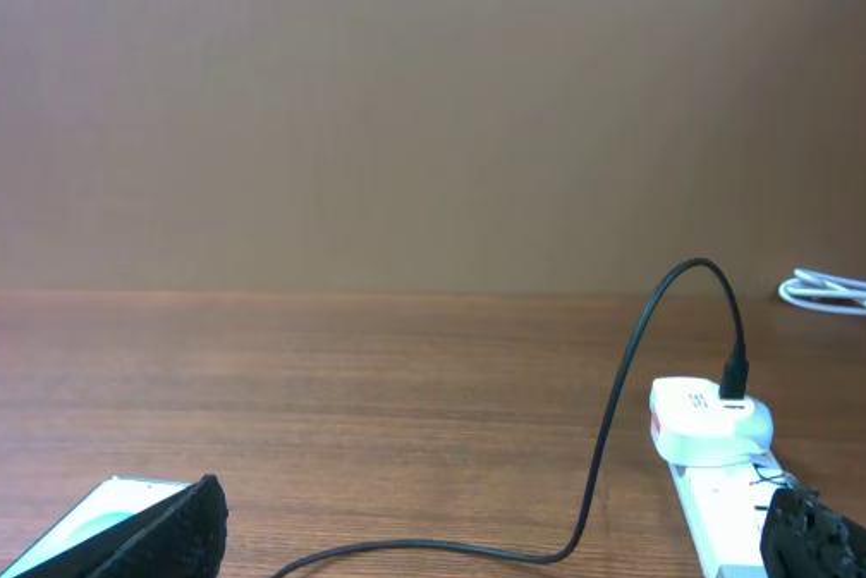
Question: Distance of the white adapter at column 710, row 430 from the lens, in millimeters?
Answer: About 337 millimeters from the camera.

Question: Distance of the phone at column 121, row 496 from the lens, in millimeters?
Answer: About 346 millimeters from the camera.

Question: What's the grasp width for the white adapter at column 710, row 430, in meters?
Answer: About 0.071 meters.

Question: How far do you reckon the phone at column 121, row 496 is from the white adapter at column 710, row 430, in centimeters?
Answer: Around 36.7 centimeters.

